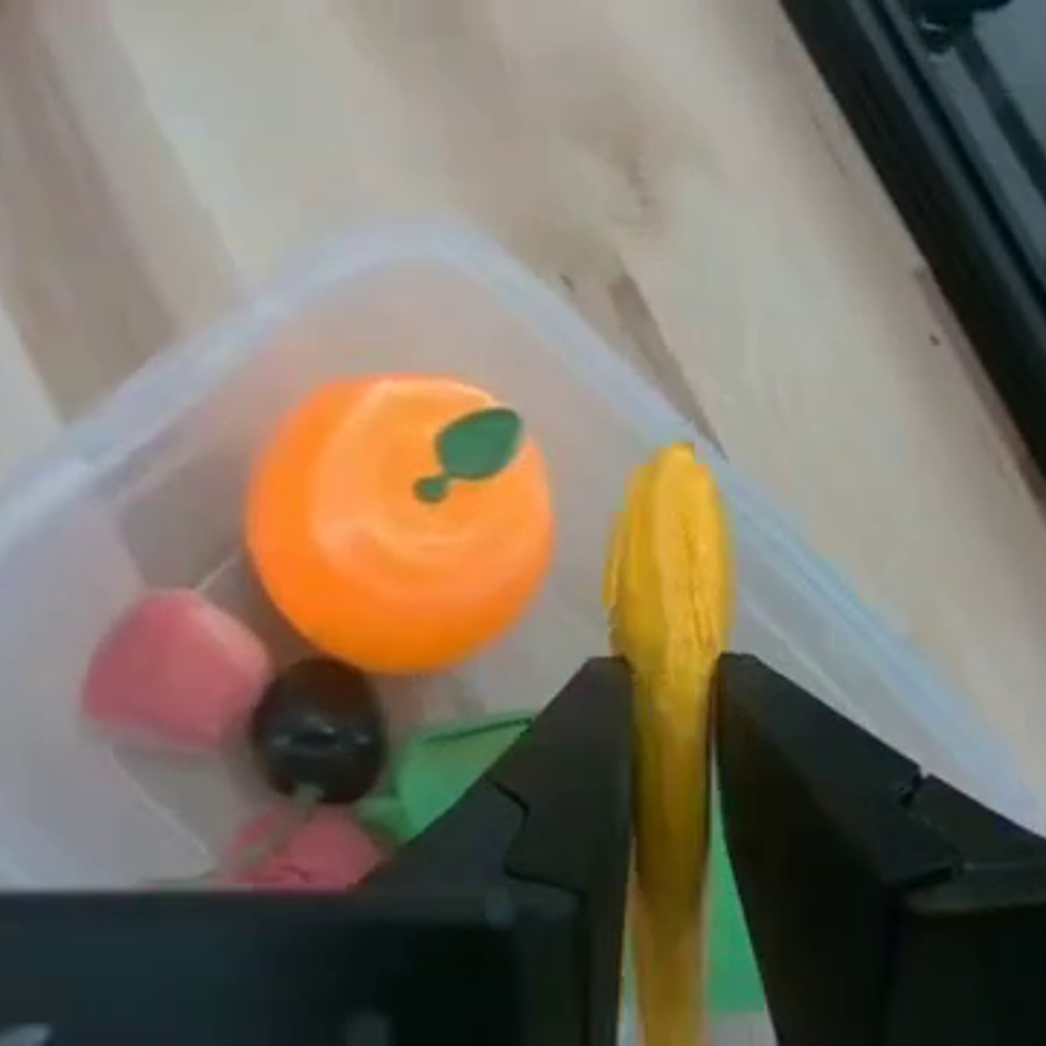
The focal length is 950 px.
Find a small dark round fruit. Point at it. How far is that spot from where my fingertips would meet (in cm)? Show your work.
Where the fingertips would meet: at (672, 691), depth ≈ 10.9 cm
Small dark round fruit: at (318, 722), depth ≈ 15.9 cm
Forward = object depth - fingertip depth = 15.9 - 10.9 = 5.0 cm
Right of the fingertips ≈ -5.5 cm
Down from the fingertips ≈ 1.4 cm
Distance = √(forward² + right² + down²) = √(5.0² + (-5.5)² + 1.4²) = 7.6 cm
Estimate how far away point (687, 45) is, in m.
0.26
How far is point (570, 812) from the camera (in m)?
0.07
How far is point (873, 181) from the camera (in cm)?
27.7
